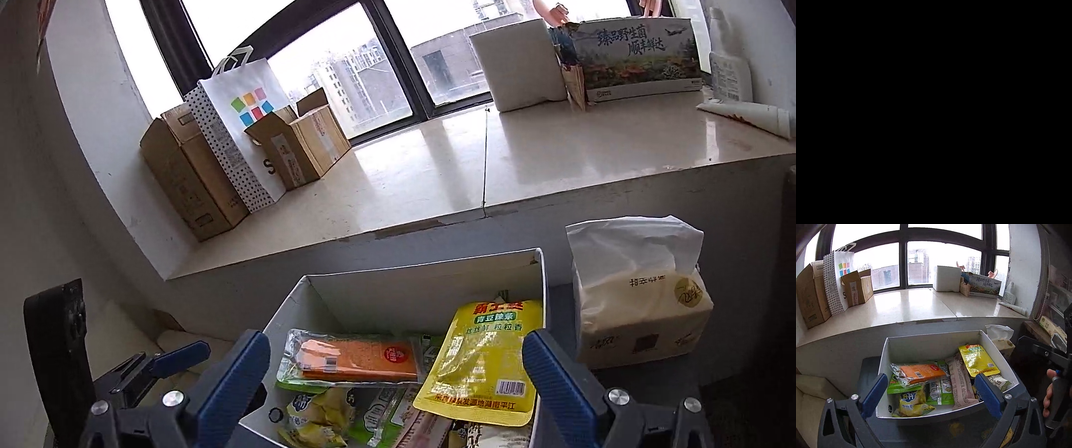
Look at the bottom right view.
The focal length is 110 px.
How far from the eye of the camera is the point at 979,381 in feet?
0.31

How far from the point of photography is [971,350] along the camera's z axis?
0.939ft

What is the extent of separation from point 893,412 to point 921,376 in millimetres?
118

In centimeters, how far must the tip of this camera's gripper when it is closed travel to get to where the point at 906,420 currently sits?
10.8

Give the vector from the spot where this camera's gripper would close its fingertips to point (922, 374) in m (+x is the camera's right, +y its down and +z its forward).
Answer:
(-0.023, 0.039, 0.110)

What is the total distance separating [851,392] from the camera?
51.5cm

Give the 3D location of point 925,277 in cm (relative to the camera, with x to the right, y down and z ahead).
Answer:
(-5.4, -53.3, 73.6)

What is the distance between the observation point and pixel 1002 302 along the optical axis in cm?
58.3

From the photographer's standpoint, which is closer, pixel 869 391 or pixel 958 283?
pixel 869 391

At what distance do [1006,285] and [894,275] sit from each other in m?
0.86

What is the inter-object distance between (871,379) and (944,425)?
0.864ft

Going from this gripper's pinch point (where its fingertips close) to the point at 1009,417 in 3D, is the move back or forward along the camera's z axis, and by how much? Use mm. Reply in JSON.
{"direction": "back", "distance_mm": 90}

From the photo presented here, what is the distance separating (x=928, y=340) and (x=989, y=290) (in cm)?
65.0

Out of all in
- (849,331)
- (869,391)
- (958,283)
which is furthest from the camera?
(958,283)

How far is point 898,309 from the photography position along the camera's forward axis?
0.40 m

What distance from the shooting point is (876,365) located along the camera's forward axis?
342 millimetres

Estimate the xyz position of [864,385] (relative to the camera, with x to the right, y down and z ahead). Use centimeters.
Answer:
(-22.1, 13.8, 27.4)

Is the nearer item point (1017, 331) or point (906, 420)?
point (906, 420)

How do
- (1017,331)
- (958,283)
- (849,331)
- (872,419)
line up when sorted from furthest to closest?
(958,283), (1017,331), (849,331), (872,419)

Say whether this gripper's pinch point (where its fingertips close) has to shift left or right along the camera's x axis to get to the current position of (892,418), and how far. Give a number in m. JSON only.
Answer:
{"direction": "left", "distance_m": 0.060}

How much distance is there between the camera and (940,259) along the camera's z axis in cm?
64.7

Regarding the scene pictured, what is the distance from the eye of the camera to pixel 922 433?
187 mm

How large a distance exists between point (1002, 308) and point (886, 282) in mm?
848

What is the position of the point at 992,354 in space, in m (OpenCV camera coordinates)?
(0.171, 0.031, 0.264)

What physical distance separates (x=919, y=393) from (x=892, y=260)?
2.840ft

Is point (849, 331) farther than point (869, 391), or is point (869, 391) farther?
point (849, 331)

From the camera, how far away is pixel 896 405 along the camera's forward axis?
0.23m
